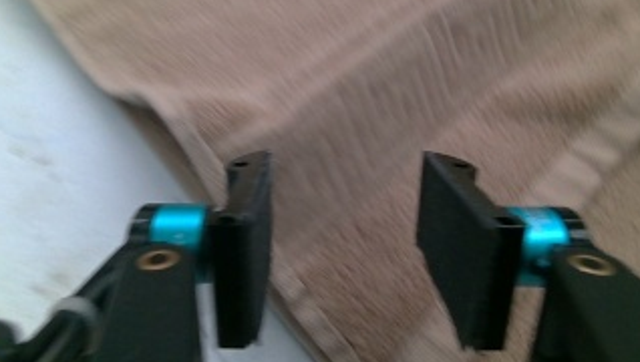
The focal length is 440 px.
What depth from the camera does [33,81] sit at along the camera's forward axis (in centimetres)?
19.5

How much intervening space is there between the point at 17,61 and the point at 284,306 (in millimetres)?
183

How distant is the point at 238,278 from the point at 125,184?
4.25 inches

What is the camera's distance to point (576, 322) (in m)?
0.062

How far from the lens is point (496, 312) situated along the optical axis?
0.254 ft

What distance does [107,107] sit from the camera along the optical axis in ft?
0.610

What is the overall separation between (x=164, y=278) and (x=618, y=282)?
68mm

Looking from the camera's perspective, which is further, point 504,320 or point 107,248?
point 107,248

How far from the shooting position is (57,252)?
14.8 cm

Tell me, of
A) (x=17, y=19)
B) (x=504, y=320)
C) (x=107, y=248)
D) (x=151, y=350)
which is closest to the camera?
(x=151, y=350)

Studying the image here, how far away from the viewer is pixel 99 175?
166 mm

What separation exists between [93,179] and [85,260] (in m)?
0.034

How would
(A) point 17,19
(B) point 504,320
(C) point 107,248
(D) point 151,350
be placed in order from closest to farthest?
(D) point 151,350 → (B) point 504,320 → (C) point 107,248 → (A) point 17,19

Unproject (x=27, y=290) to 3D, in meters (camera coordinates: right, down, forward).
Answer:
(-0.097, 0.036, 0.141)

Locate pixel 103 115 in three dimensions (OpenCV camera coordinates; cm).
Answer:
(-9.3, -2.8, 18.3)

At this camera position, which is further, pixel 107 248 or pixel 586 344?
pixel 107 248

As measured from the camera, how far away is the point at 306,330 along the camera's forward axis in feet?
0.438

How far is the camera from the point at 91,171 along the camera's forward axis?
0.167m

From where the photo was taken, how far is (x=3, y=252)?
14.8 cm

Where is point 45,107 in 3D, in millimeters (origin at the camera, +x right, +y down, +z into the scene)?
(-121, -32, 186)

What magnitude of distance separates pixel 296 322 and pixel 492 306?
0.072m

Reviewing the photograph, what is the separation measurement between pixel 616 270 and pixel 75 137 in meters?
0.185
